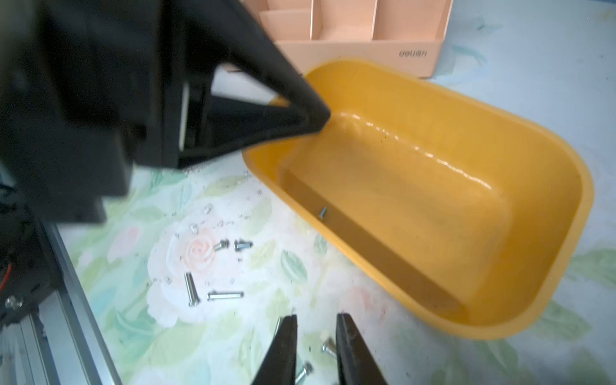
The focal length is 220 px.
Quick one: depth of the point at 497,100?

0.266 m.

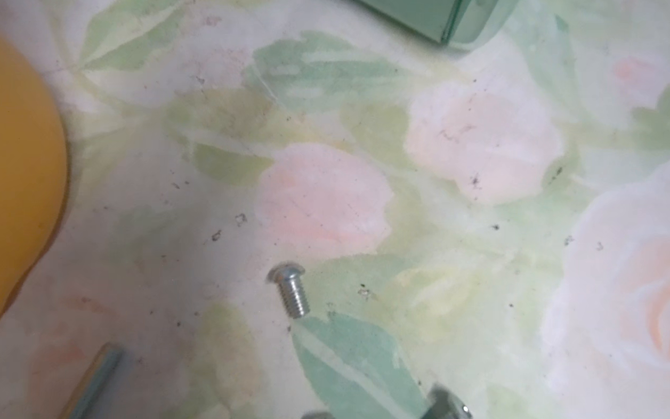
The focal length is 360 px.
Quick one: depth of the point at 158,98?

0.113 m.

